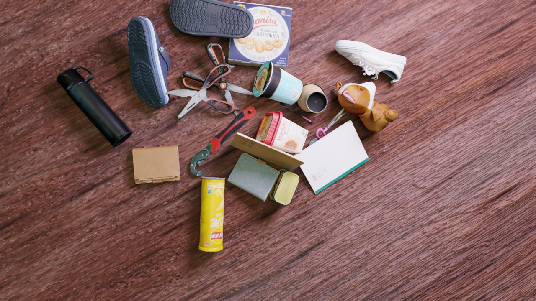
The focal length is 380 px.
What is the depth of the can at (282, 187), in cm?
115.6
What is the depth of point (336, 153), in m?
1.191
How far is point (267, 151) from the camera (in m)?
1.115
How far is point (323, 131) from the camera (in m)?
1.201
